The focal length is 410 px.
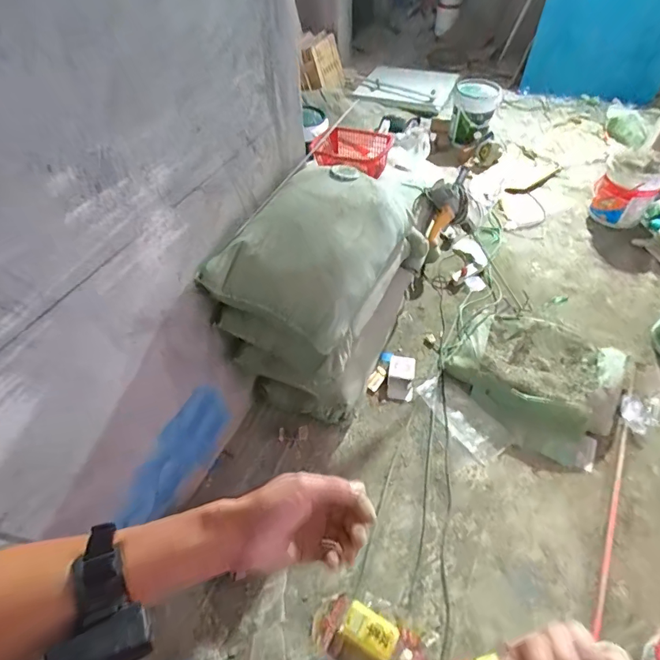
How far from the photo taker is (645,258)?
2237 millimetres

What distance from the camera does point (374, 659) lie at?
3.777ft

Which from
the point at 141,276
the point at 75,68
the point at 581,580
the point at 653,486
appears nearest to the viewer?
the point at 75,68

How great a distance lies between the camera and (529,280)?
216.0 centimetres

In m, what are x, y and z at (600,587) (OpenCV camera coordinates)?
(0.846, 0.806, 1.289)

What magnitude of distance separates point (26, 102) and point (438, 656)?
160.6 centimetres

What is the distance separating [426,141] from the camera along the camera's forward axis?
187.7 cm

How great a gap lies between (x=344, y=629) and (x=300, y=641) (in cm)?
14.4

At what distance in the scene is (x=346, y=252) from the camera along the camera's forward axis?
1098 mm

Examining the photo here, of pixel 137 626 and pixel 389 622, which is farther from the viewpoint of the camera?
pixel 389 622

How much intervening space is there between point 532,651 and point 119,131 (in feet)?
3.16

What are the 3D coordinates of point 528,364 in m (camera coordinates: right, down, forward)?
(0.873, 0.151, 1.817)

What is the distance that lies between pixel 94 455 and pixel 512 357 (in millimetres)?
1577

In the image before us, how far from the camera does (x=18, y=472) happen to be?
80.1 cm

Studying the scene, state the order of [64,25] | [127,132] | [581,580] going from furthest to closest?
[581,580]
[127,132]
[64,25]

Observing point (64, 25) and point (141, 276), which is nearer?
point (64, 25)

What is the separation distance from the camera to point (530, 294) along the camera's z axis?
2080 mm

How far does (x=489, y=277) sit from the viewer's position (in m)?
2.14

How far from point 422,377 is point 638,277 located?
1.40 meters

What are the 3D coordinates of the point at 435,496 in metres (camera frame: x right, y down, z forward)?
(0.381, 0.598, 1.482)

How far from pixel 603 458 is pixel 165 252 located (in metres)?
1.68

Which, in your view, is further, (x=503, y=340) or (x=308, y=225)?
(x=503, y=340)

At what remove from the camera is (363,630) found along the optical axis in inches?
46.11
